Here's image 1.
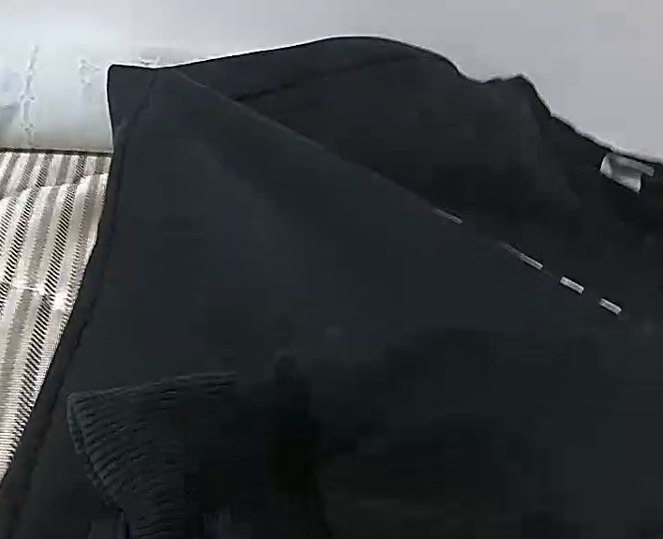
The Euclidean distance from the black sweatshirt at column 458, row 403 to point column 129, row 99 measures 16.4 centimeters.
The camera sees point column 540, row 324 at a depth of 20.7 centimeters.
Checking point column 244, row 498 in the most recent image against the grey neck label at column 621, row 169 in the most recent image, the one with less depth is point column 244, row 498 in the most recent image.
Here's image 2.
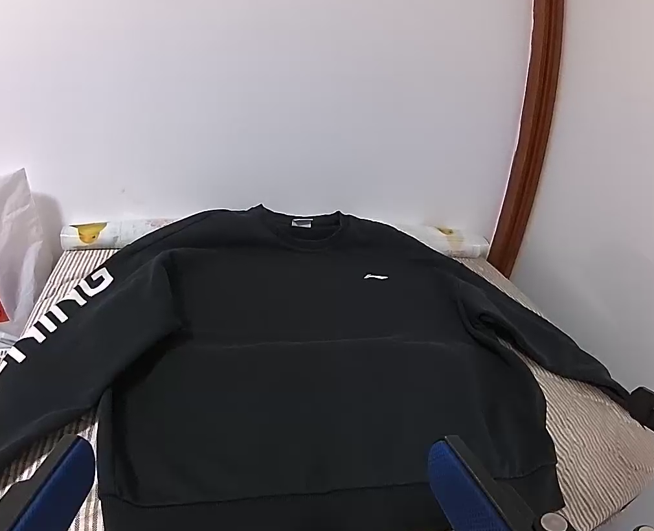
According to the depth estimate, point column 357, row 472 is 31.2 centimeters from the camera.
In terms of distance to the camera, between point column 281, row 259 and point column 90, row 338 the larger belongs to point column 281, row 259.
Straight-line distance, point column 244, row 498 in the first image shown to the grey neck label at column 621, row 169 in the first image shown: 31.9 centimeters.
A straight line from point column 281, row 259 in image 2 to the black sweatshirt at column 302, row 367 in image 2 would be 28.8 centimeters long.
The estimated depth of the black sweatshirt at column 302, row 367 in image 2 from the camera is 40.8 centimeters.
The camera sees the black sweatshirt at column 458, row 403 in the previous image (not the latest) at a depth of 15.6 centimeters.
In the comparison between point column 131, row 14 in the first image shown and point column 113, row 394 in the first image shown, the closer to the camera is point column 113, row 394 in the first image shown.
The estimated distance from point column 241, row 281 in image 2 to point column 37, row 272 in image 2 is 38.0 centimeters.
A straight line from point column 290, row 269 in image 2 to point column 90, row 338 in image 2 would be 33.8 centimeters long.
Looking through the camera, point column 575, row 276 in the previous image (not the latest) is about 26.3 centimeters away.
